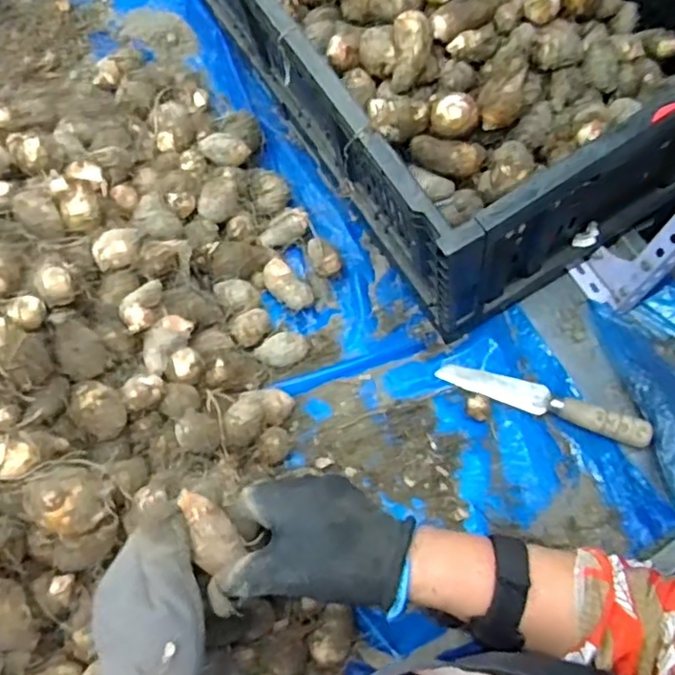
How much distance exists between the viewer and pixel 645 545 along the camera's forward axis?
0.559 metres

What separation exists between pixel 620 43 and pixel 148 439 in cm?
62.2

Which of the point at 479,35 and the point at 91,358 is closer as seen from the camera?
the point at 91,358

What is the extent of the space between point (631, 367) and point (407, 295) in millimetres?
240

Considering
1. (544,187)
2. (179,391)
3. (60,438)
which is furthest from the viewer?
(179,391)

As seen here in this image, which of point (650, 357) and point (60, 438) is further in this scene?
point (650, 357)

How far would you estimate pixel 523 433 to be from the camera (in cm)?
60.7

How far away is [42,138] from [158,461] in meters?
0.339

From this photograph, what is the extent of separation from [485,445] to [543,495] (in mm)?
69

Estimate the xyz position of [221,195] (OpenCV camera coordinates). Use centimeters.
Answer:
(-11.7, -15.1, 63.9)

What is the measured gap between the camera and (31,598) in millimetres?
476

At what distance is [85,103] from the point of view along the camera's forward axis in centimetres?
72.2

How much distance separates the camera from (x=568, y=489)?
58.6 cm

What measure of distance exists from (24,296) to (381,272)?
351mm

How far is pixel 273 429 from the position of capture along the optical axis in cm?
57.6

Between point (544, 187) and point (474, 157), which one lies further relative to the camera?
point (474, 157)

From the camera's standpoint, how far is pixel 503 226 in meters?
0.437

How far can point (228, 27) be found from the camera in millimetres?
777

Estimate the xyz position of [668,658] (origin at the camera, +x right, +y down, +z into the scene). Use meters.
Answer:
(0.190, 0.180, 0.358)

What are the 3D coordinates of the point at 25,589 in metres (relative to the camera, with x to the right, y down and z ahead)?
(-0.221, 0.177, 0.475)

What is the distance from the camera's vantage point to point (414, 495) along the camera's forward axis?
0.590 meters

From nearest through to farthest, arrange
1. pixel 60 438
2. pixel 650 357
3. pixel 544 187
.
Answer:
1. pixel 544 187
2. pixel 60 438
3. pixel 650 357

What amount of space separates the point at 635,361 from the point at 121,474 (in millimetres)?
489
